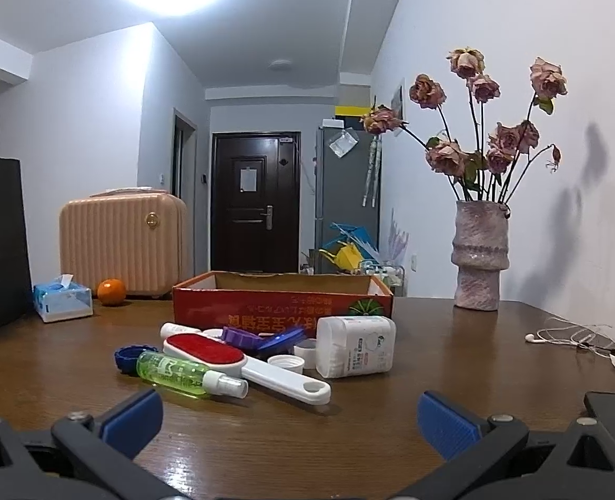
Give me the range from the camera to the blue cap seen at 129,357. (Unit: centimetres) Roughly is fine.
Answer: approx. 40 cm
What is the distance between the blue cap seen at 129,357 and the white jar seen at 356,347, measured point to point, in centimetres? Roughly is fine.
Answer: approx. 26 cm
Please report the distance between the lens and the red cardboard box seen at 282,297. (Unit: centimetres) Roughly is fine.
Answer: approx. 56 cm
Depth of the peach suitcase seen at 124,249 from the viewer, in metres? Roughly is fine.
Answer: approx. 0.82 m
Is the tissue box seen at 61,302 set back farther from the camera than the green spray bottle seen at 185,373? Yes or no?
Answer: yes
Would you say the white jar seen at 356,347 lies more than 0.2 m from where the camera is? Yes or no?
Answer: yes
